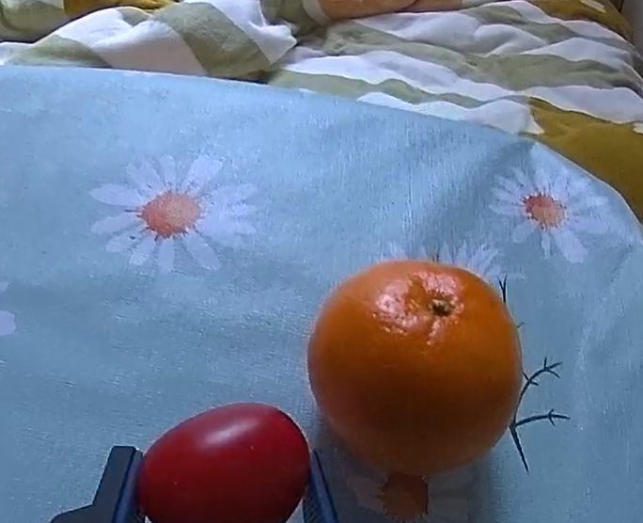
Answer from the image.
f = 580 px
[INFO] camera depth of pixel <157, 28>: 486 mm
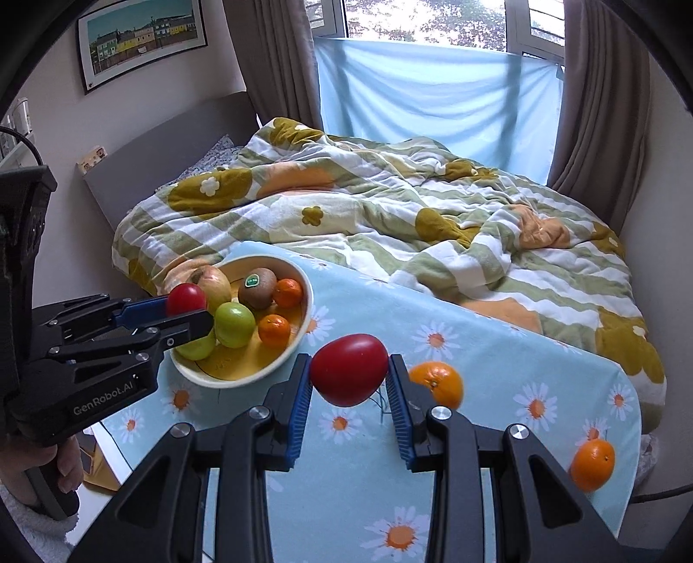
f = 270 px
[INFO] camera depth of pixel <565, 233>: 600 mm
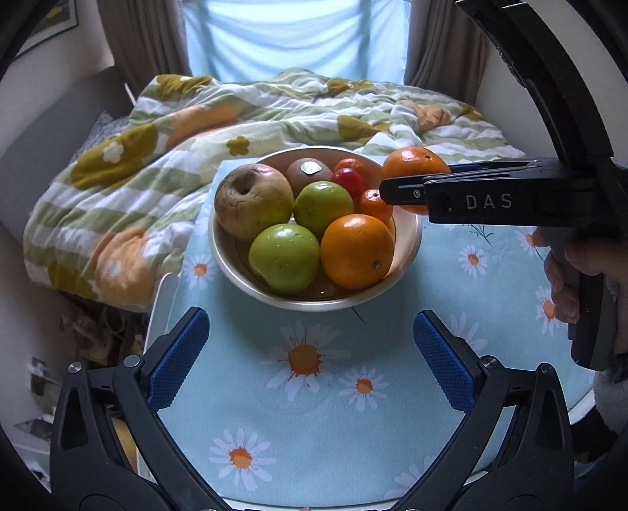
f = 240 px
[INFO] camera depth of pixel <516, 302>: 182 mm
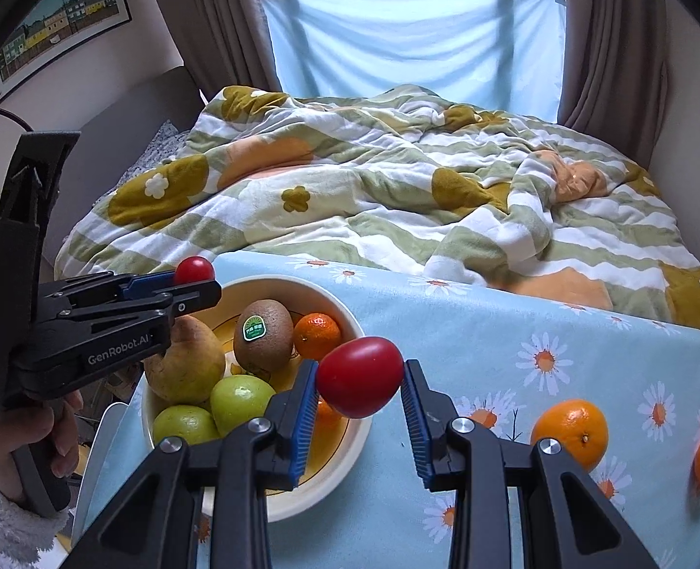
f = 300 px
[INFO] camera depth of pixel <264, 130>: 727 mm
